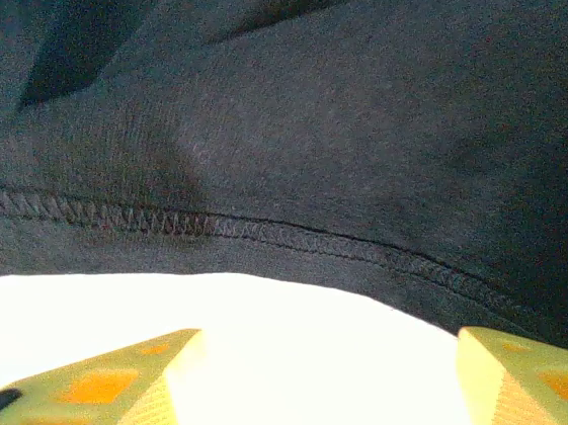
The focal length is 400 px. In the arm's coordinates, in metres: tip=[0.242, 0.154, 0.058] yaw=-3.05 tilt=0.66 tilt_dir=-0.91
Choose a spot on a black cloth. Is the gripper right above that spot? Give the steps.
Black cloth: at (408, 131)
Going straight down, the gripper lands at: (385, 310)
Error right in the image ≈ 0.016 m
Error up in the image ≈ 0.055 m
Image right, in the arm's axes = (cos(yaw), sin(yaw)) = (cos(-3.05), sin(-3.05)) = (-0.996, -0.091)
Image up, in the arm's axes = (-sin(yaw), cos(yaw)) = (0.091, -0.996)
Move = error right · image right + error up · image up = 0.016 · (-0.996, -0.091) + 0.055 · (0.091, -0.996) = (-0.011, -0.056) m
Goal = tip + move = (0.242, 0.154) + (-0.011, -0.056) = (0.231, 0.098) m
Length of the move = √((-0.011)² + (-0.056)²) = 0.057 m
Lined up (within 0.02 m)? 0.057 ≥ 0.02, so no
